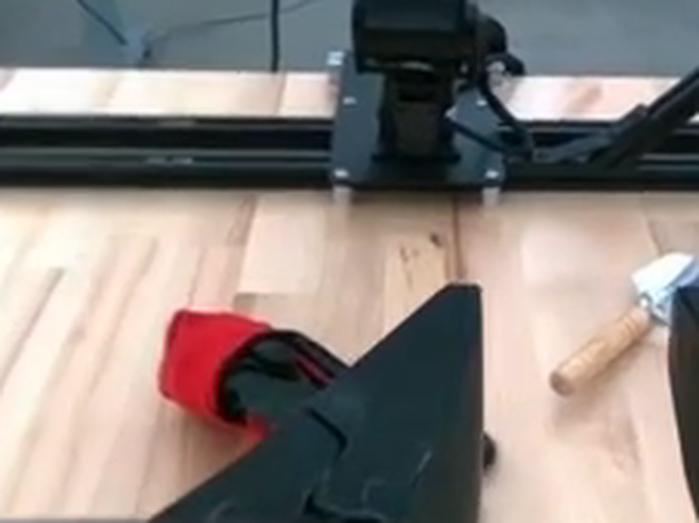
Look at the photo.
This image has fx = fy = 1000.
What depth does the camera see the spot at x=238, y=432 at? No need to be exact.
About 0.55 m
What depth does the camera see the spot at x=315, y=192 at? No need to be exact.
About 0.74 m
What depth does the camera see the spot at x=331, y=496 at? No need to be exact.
About 0.07 m
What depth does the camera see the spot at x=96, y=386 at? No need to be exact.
About 0.59 m
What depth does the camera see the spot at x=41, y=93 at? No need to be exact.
About 0.86 m
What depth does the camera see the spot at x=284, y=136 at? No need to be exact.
About 0.77 m
